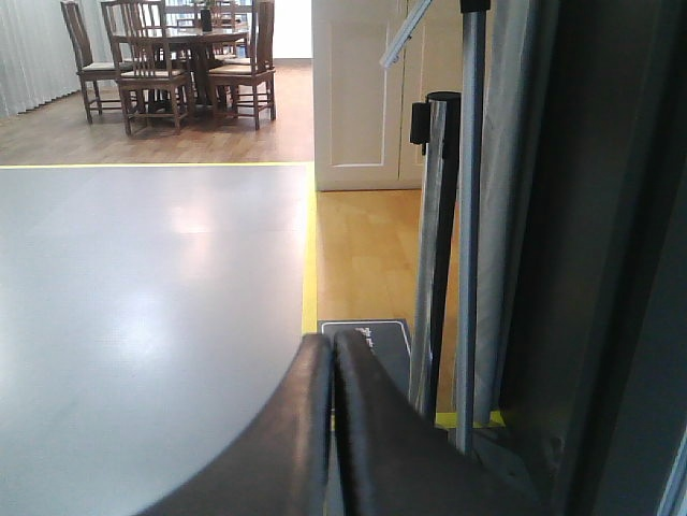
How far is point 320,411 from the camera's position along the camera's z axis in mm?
85

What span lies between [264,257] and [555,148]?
1.442 m

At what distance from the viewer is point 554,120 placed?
0.963 metres

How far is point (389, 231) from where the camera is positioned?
7.570 ft

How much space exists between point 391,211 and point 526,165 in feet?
4.678

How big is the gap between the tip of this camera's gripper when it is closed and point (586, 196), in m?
0.873

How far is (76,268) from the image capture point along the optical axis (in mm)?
2130

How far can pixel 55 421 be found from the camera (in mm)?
1387

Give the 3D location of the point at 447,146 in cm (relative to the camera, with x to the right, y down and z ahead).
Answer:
(18.9, -14.3, 85.8)

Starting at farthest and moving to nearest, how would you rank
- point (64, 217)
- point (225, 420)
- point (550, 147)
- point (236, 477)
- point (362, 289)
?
point (64, 217)
point (362, 289)
point (225, 420)
point (550, 147)
point (236, 477)

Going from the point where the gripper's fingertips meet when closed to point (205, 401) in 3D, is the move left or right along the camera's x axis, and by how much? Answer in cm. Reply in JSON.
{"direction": "left", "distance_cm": 33.8}

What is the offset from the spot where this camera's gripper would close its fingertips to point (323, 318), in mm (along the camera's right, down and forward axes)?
(-22, 248, 1628)

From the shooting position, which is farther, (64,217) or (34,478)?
(64,217)

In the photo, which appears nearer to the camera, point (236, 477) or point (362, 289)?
point (236, 477)

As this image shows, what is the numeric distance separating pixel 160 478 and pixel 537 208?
3.266 feet

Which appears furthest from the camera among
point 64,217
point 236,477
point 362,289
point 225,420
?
point 64,217

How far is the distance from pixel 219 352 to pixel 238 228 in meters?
0.940

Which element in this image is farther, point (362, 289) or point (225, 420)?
point (362, 289)

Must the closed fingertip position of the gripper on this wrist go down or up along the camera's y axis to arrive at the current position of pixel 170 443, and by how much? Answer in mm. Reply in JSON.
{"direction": "down", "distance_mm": 483}

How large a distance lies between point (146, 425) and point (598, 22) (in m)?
1.324

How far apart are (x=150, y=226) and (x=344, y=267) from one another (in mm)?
1024

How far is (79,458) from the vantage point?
127.0cm

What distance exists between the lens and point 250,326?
176.6 cm

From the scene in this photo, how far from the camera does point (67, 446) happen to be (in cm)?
130.4

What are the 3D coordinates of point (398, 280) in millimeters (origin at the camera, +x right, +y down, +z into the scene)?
(254, 168, 1958)

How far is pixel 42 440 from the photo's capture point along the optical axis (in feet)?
4.358

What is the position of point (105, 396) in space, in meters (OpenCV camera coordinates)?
(-0.620, 0.446, 1.473)
